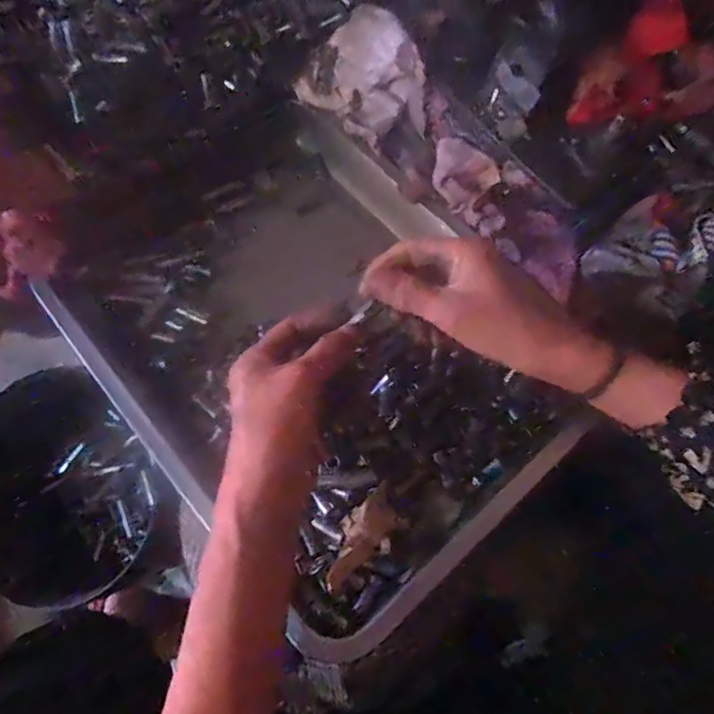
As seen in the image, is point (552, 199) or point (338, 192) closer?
point (552, 199)

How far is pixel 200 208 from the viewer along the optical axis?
0.44 metres

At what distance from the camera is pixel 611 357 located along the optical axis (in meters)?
0.30

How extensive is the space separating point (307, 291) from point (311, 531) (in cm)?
21.1

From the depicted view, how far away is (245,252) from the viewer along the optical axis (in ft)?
1.52

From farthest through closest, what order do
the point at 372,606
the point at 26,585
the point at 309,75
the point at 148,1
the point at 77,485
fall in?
the point at 77,485 > the point at 26,585 > the point at 309,75 > the point at 148,1 > the point at 372,606

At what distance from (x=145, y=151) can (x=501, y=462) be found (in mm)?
353

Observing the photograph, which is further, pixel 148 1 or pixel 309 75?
pixel 309 75

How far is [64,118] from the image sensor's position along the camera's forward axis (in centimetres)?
37.4

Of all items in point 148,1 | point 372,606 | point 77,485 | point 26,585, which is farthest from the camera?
point 77,485

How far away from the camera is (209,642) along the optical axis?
245 mm

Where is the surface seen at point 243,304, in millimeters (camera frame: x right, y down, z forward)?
(-98, -46, 462)

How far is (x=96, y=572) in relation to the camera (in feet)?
1.94

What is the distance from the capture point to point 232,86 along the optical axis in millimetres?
423

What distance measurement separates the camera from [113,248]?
414mm

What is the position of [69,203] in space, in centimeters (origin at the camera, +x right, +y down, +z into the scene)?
(-21.1, -11.3, 39.0)

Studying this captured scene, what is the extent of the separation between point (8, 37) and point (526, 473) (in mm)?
466

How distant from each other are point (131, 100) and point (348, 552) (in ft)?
1.17

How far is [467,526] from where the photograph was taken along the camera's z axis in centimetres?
36.0

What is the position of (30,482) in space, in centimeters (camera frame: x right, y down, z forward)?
(-34.9, 13.4, 58.2)

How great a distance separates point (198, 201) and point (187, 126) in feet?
0.19

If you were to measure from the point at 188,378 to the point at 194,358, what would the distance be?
0.052 ft

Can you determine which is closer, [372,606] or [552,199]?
[372,606]
